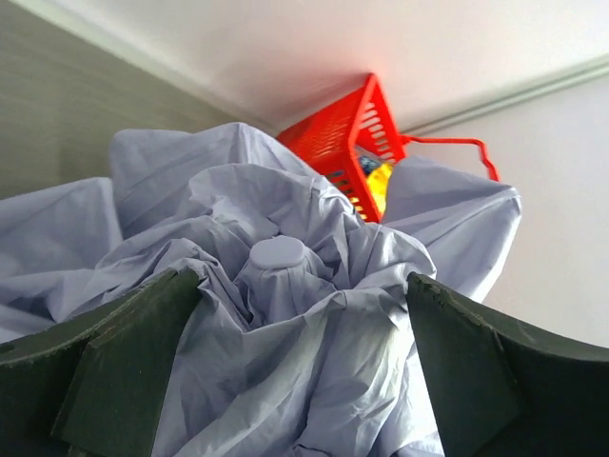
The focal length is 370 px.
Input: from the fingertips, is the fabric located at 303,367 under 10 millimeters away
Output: no
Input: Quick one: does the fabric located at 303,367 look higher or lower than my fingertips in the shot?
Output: lower
